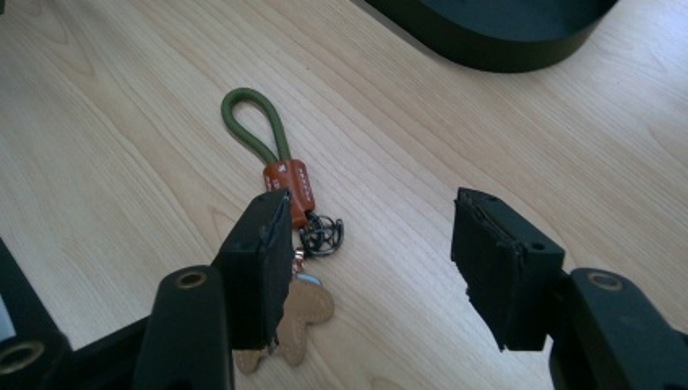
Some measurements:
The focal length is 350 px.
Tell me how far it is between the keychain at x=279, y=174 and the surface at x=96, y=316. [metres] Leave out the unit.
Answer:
0.13
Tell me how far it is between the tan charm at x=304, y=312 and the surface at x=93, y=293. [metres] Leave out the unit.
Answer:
0.12
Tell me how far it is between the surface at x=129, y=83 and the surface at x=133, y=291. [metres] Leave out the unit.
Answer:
0.14
